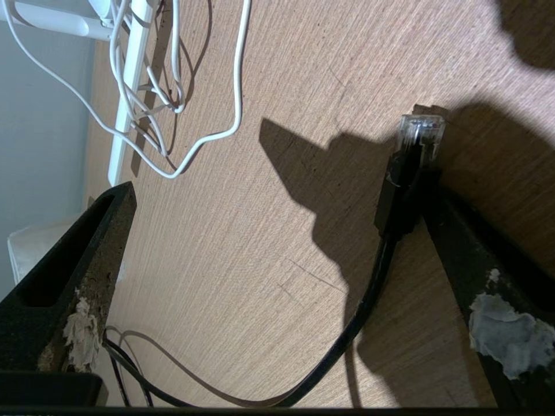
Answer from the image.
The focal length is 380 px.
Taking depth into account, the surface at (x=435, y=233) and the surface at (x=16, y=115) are 0.436 m apart.
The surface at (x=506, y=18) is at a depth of 0.103 m.
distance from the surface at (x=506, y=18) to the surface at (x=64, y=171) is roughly 0.502 m
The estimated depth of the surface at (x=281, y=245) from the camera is 0.195 m.
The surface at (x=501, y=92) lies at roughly 0.107 m from the camera.
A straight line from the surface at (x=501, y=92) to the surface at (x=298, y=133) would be 0.081 m long.
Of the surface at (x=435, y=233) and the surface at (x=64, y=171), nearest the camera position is the surface at (x=435, y=233).
